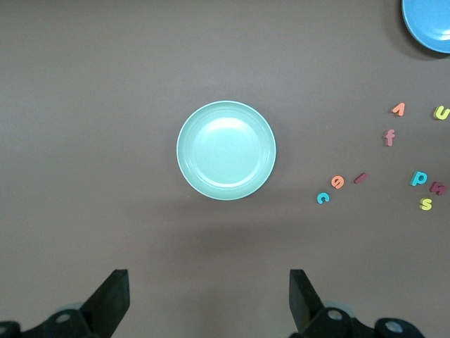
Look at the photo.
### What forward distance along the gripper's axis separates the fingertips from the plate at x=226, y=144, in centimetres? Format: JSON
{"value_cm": 40.1}

